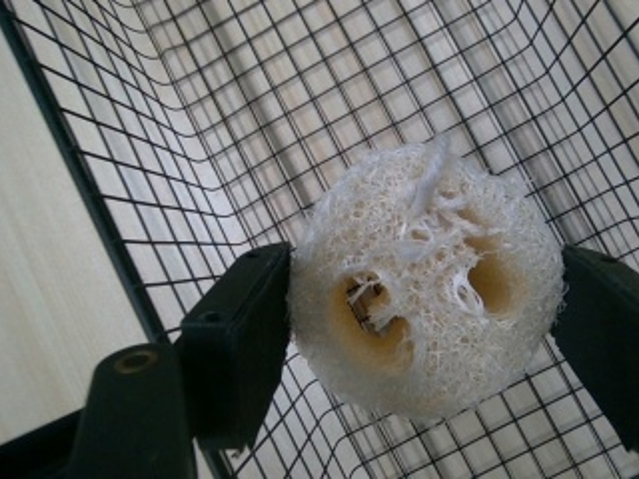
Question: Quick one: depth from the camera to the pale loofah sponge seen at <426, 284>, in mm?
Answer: The pale loofah sponge seen at <426, 284> sits about 79 mm away.

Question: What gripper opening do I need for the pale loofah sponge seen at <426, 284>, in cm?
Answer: That'd be about 5 cm.

